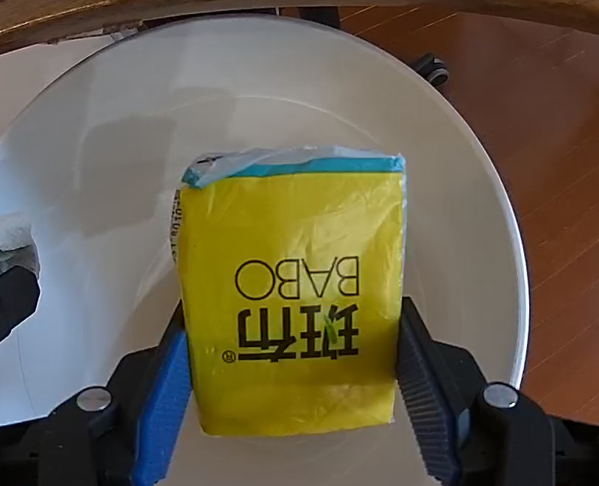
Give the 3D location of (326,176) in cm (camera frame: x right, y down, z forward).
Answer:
(0.6, -1.5, 10.1)

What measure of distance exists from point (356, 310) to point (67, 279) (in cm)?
22.8

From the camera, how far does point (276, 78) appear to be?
0.702 feet

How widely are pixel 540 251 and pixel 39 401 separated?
96.7cm

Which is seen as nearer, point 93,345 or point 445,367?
point 445,367

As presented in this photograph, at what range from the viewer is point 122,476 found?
0.064 metres

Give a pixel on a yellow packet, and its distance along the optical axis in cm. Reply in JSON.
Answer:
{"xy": [294, 290], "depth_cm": 10.4}

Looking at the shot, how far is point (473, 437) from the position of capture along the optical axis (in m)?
0.073

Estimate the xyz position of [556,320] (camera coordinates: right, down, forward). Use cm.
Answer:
(55.4, 17.9, 86.1)

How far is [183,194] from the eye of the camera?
0.330ft

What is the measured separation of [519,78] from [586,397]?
2.623ft

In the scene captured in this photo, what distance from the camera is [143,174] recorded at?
0.914ft

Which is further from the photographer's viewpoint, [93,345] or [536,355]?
[536,355]

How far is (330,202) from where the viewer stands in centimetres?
10.2

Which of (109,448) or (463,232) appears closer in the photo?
(109,448)

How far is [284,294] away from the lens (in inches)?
4.08

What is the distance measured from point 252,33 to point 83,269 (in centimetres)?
18.8

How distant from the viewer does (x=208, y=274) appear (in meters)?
0.102
